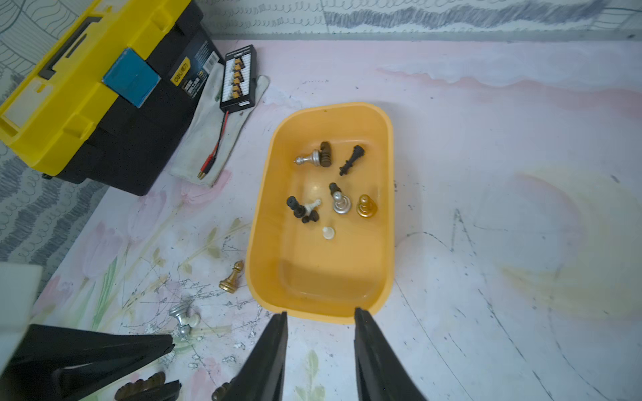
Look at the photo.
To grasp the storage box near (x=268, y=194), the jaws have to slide left.
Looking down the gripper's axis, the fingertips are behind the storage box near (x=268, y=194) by 20 centimeters.
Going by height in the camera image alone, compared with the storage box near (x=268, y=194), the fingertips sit lower.
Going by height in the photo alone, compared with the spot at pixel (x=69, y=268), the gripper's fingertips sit lower.
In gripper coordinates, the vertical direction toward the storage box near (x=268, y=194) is down.
